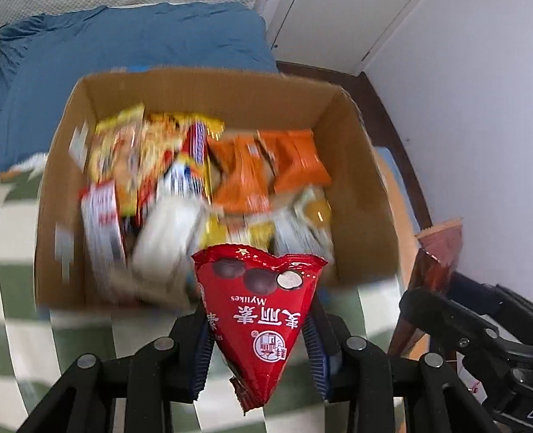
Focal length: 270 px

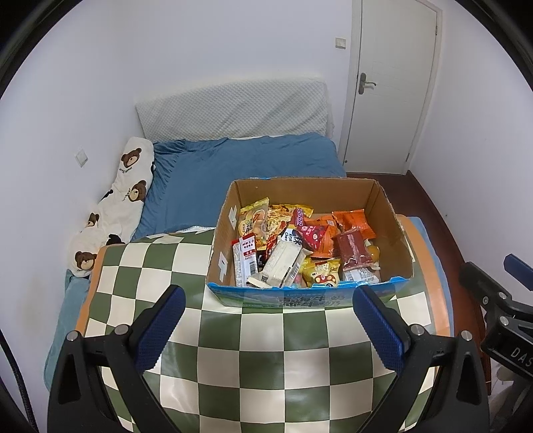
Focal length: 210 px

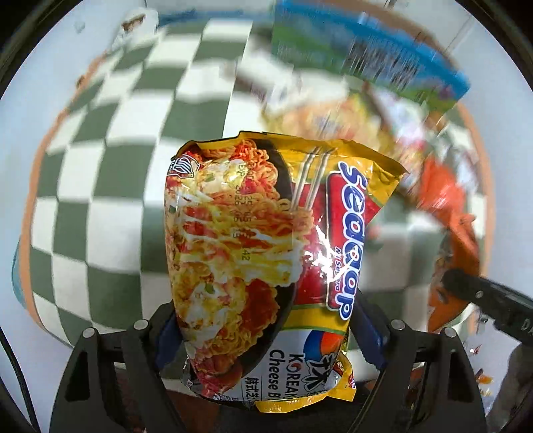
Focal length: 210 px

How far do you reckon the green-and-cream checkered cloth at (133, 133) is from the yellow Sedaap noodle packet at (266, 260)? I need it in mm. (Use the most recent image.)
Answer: 249
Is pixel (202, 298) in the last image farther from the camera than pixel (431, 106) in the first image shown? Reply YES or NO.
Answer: NO.
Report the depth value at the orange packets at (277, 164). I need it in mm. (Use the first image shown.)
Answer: 339
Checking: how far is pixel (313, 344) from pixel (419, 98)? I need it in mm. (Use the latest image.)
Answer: 374
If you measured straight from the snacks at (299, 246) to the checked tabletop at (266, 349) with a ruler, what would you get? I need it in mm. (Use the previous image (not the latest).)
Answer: 198
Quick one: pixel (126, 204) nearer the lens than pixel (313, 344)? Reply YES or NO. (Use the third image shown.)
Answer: NO.
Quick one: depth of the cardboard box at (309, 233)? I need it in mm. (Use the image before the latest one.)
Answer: 393
